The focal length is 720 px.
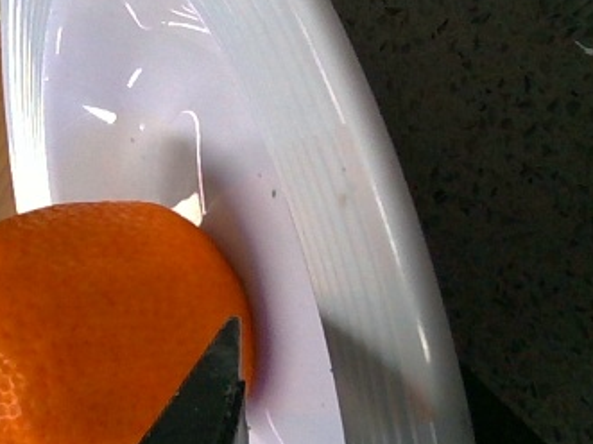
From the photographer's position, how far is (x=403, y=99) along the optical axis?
0.13 metres

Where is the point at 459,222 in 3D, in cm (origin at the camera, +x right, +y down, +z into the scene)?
(2.9, 0.0, 12.9)

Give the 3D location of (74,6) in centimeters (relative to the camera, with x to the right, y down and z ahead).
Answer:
(-5.4, -5.3, 16.8)

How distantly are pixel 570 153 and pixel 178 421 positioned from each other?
6.9 centimetres

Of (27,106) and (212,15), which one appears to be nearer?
(212,15)

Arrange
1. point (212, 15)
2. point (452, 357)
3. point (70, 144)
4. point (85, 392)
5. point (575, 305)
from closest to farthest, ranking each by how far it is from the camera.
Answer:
point (452, 357), point (212, 15), point (575, 305), point (85, 392), point (70, 144)

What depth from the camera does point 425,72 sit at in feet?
0.42

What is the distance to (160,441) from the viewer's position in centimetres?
7.5

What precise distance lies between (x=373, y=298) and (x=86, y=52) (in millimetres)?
136

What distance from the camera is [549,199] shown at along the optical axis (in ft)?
0.37

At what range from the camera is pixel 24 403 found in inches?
5.16

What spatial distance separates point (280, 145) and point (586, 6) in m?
0.05

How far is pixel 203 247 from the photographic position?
15.9 centimetres

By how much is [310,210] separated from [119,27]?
0.11m

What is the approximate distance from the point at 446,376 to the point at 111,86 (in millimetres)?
144

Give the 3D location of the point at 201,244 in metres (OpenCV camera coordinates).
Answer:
(-0.021, 0.005, 0.160)

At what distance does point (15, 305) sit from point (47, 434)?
25 mm

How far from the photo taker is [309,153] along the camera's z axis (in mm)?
73

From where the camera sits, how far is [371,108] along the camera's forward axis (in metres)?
0.07

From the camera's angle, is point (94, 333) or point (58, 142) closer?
point (94, 333)

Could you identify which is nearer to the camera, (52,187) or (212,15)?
(212,15)

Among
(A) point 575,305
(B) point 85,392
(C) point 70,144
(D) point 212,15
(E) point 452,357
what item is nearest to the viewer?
(E) point 452,357

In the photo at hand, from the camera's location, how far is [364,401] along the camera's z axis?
7.8cm
